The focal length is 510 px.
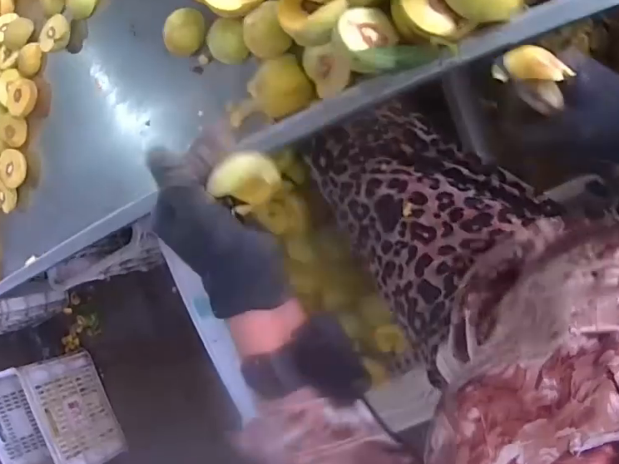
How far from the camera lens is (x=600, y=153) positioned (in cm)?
29.0

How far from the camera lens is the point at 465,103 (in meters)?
0.560

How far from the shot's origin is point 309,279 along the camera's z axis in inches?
34.29

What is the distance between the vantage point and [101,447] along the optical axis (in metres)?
1.249

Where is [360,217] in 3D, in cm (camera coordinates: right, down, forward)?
(5.3, -1.5, 52.5)

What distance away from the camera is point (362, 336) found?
2.964 ft

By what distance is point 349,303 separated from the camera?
2.908 ft

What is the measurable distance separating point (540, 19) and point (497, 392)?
28.9cm

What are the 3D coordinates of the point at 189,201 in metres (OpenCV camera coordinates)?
(-0.088, -0.021, 0.369)

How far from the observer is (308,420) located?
36.2cm

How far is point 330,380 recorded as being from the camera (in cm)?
37.0

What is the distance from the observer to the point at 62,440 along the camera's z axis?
3.817ft

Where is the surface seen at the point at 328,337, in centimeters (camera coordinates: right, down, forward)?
(1.2, 7.7, 36.9)
